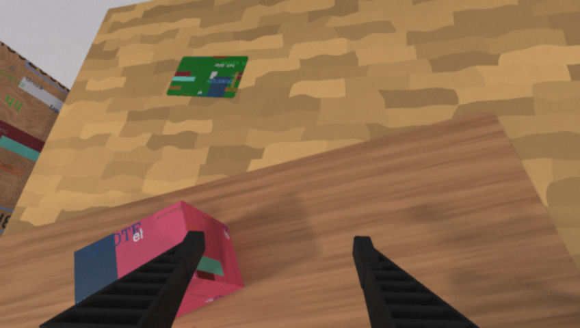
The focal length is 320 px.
depth order the box at (155, 240) vs the card at (208, 76) - farther ... card
depth order point (82, 75) vs point (189, 318) - farther ... point (82, 75)
depth order point (310, 324) vs point (541, 9) - farther ... point (541, 9)
depth order point (154, 105) vs point (319, 186) - farther ... point (154, 105)
range to point (86, 115) (millimeters) ... 379
